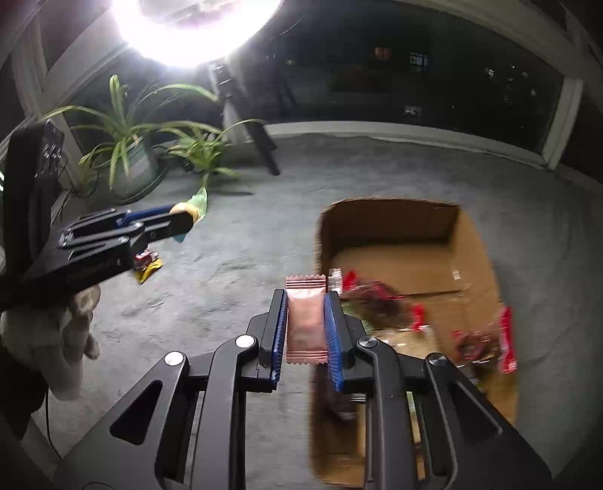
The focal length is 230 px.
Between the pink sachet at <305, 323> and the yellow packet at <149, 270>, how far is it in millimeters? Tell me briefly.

Roughly 268mm.

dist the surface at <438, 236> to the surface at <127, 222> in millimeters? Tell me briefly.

It comes to 338mm.

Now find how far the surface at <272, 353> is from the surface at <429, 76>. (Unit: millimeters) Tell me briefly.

Close to 540mm.

